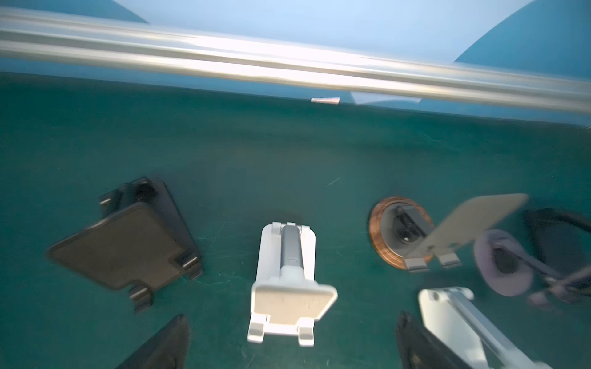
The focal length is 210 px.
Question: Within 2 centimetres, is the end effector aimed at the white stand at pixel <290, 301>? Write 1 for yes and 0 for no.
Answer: 0

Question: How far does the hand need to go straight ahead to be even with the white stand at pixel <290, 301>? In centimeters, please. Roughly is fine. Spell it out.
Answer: Five centimetres.

